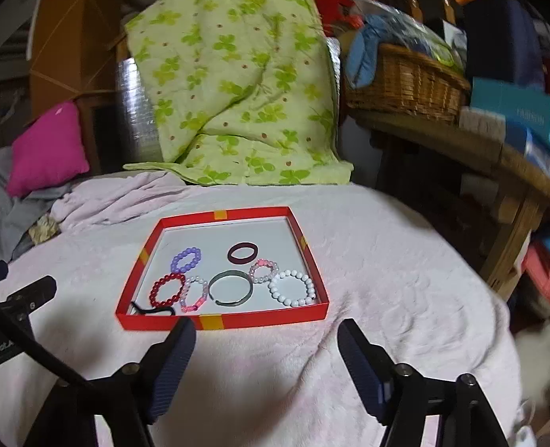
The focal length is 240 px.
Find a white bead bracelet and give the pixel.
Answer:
(292, 288)

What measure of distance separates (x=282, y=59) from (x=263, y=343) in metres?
0.994

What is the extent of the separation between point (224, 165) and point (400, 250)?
636 mm

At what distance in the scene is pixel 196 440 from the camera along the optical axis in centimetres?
14.5

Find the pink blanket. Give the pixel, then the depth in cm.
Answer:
(379, 293), 32.5 cm

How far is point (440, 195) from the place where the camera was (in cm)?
73.0

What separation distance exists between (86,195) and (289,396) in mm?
796

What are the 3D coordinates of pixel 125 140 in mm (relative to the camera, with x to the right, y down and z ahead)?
(-718, -435, 984)

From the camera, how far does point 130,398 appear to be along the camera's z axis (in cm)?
4.9

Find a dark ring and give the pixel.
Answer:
[243,252]

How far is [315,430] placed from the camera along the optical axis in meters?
0.159

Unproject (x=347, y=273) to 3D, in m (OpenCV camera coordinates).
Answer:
(0.115, 0.076, 0.368)

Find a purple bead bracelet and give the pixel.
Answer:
(186, 259)

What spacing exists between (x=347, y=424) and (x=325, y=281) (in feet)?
0.702

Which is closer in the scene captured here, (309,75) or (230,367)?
(230,367)

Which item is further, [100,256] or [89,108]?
[89,108]

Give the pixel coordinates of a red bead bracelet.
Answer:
[165,290]

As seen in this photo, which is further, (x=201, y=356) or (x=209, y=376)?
(x=201, y=356)

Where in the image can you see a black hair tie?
(151, 310)

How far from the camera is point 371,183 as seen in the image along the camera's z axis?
3.757 ft

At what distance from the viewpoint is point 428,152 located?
2.939 feet

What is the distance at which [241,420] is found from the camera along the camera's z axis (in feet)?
0.551

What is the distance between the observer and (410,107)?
574mm
